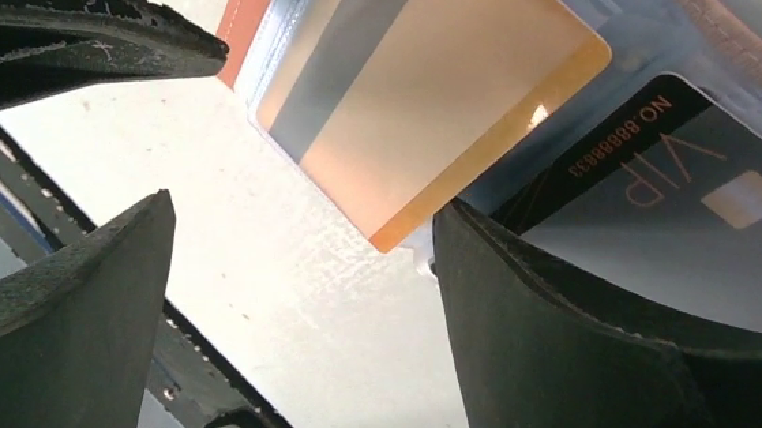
To push the gold credit card at (420, 72) toward the black VIP card at (679, 181), which side of the gold credit card at (420, 72) does my hand go on, right or left, from the camera's view?
=> left
Sweeping a vertical line from the image's left edge toward its right, would it reach the gold credit card at (420, 72) before the black VIP card at (679, 181)?
=> yes
